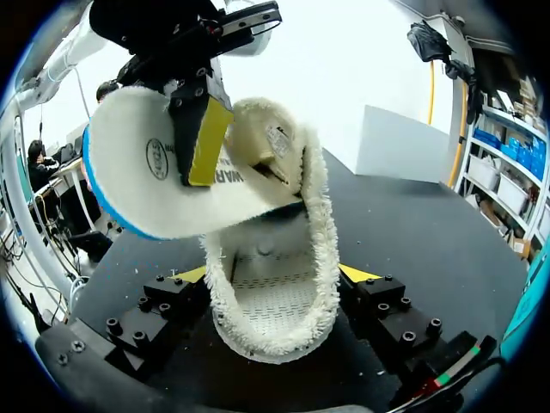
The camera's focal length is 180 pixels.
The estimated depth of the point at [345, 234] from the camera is 7.0 in.
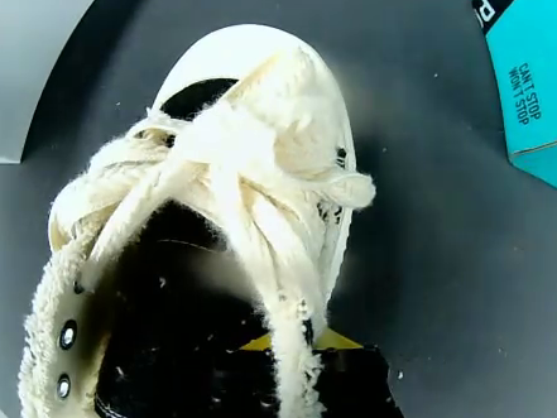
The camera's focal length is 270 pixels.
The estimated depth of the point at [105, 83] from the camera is 5.9 in.
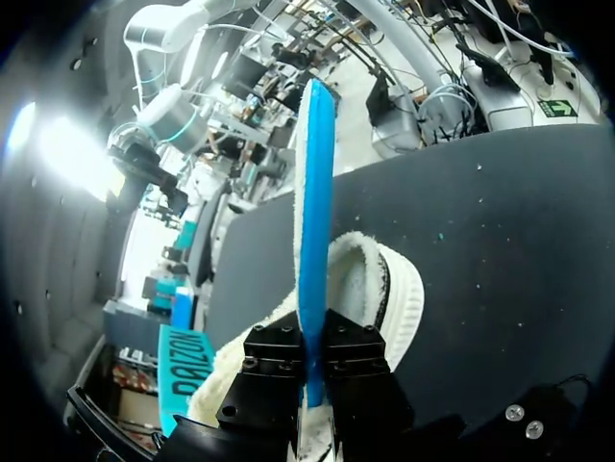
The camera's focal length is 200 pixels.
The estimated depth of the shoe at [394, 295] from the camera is 4.4 in.
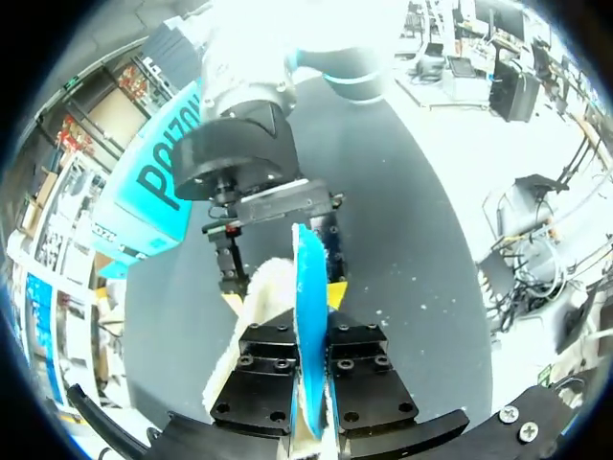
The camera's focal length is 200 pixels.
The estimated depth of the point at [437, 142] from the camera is 42.1 in.
